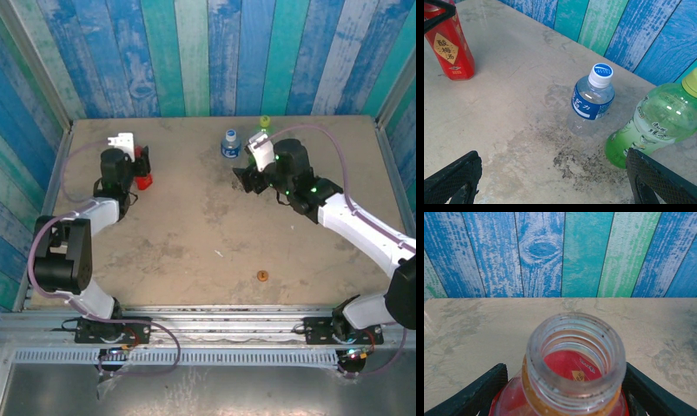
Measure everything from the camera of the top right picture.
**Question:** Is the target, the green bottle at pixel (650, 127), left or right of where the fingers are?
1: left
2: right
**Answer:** 2: right

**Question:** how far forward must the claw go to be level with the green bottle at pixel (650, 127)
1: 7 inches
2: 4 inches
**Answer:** 2: 4 inches

